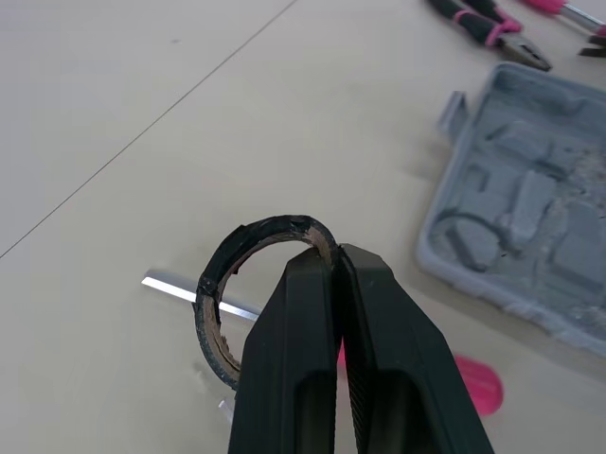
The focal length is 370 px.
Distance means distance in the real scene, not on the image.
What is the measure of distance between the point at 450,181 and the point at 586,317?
10.5cm

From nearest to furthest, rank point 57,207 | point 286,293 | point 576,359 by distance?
point 286,293, point 576,359, point 57,207

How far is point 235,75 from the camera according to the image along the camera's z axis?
0.314 m

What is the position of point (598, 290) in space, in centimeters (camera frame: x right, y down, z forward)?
(16.8, 3.5, 20.5)

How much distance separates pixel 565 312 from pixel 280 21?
33.8 centimetres

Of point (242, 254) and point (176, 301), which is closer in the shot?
point (242, 254)

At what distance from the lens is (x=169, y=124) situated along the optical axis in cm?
28.1

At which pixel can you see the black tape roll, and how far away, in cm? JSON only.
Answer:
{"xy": [213, 284], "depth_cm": 8.8}

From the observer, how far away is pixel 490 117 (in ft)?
0.905

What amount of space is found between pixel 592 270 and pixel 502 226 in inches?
2.20

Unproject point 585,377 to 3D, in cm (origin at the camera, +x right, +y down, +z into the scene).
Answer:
(14.5, 7.7, 18.6)

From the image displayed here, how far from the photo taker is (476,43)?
1.149 feet

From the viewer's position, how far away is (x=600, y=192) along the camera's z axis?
0.244 m

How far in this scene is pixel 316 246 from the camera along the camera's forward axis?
8.9 cm

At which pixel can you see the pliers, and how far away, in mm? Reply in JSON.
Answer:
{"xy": [477, 22], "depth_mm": 332}

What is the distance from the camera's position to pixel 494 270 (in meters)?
0.206

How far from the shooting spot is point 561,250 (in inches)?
8.56

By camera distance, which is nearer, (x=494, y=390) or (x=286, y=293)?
(x=286, y=293)

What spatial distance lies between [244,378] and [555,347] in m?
0.197
